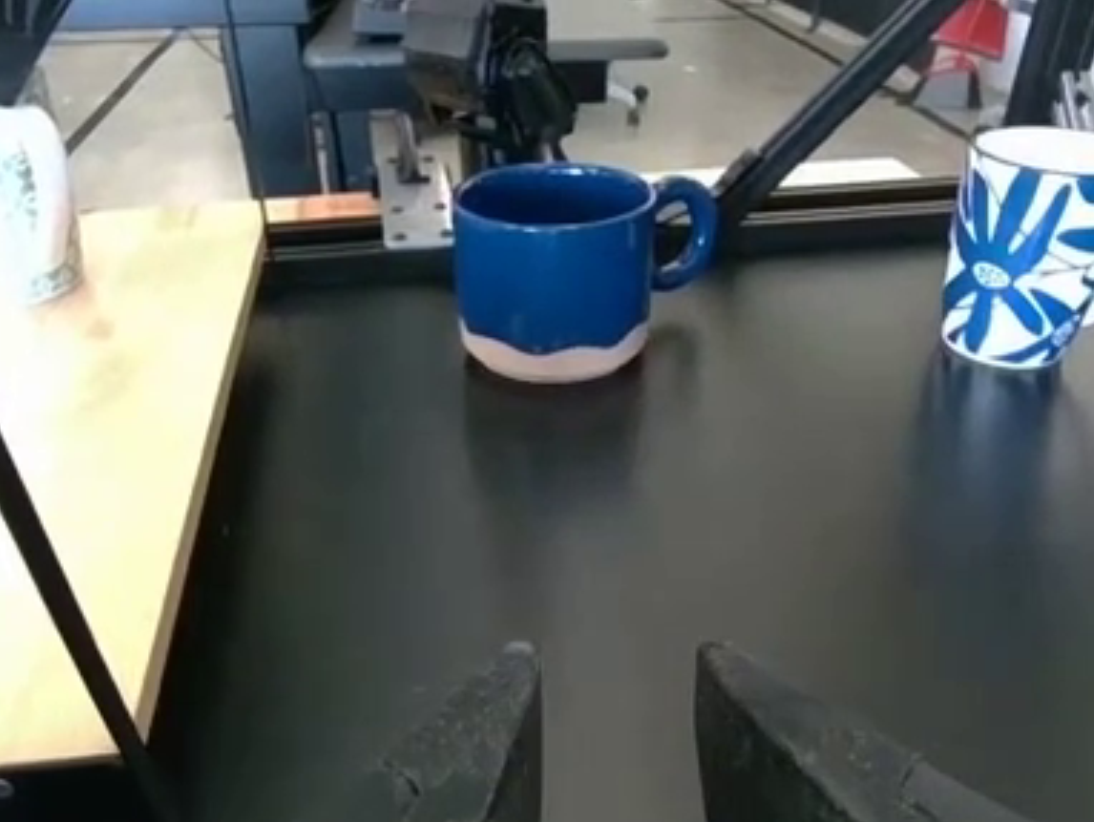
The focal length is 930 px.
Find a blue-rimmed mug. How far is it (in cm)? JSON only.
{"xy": [1058, 184], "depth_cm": 42.6}
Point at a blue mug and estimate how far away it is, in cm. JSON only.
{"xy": [562, 276], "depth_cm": 44.9}
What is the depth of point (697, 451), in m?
0.434
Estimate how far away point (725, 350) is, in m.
0.511
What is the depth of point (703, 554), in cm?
37.5
